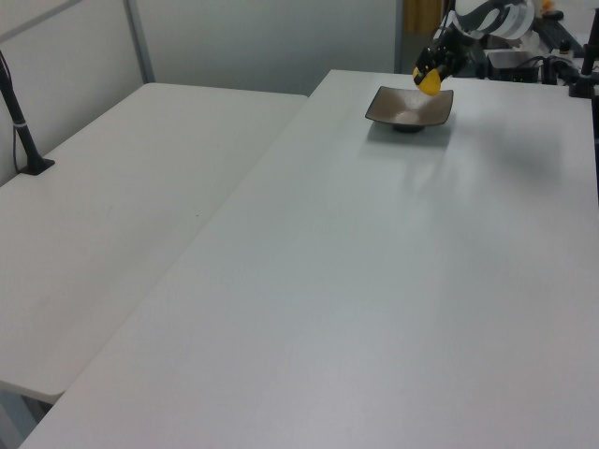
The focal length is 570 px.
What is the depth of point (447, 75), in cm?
148.2
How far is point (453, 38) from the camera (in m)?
1.367
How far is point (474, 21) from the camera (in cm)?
118.9
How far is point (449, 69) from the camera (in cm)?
145.8
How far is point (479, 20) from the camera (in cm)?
118.6
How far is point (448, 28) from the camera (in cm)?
137.9
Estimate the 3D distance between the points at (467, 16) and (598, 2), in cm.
25.1
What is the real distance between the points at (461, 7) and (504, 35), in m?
0.122
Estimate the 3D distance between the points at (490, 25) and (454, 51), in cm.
17.9
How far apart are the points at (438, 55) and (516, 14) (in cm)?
23.5
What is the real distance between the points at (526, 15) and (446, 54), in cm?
23.3
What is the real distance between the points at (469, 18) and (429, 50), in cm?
20.5
